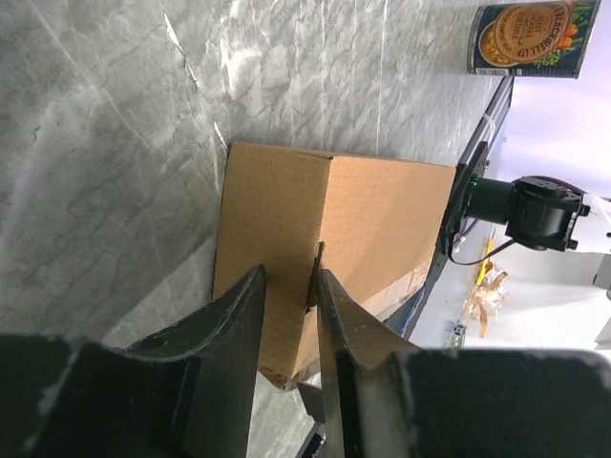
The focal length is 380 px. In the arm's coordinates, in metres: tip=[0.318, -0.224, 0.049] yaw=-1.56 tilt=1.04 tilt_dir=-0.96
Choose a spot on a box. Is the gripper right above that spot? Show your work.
Box: at (291, 199)
Where the gripper would land: (289, 275)
Error right in the picture ≈ 0.004 m
Error up in the picture ≈ 0.030 m
Picture right, in the arm's axes = (cos(yaw), sin(yaw)) = (cos(-1.56), sin(-1.56)) = (0.011, -1.000)
Picture up, in the arm's axes = (-sin(yaw), cos(yaw)) = (1.000, 0.011)
Move = error right × picture right + error up × picture up = 0.004 × (0.011, -1.000) + 0.030 × (1.000, 0.011) = (0.030, -0.004) m
New position = tip + move = (0.318, -0.224) + (0.030, -0.004) = (0.348, -0.228) m
Distance to move = √(0.030² + (-0.004)²) = 0.030 m
Lined up (within 0.02 m)? 0.030 ≥ 0.02, so no
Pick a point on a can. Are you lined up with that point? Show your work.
Can: at (518, 38)
Where the gripper would land: (289, 275)
Error right in the picture ≈ 0.372 m
Error up in the picture ≈ 0.120 m
Picture right, in the arm's axes = (cos(yaw), sin(yaw)) = (cos(-1.56), sin(-1.56)) = (0.011, -1.000)
Picture up, in the arm's axes = (-sin(yaw), cos(yaw)) = (1.000, 0.011)
Move = error right × picture right + error up × picture up = 0.372 × (0.011, -1.000) + 0.120 × (1.000, 0.011) = (0.124, -0.371) m
New position = tip + move = (0.318, -0.224) + (0.124, -0.371) = (0.442, -0.595) m
Distance to move = √(0.124² + (-0.371)²) = 0.391 m
Lined up (within 0.02 m)? 0.391 ≥ 0.02, so no
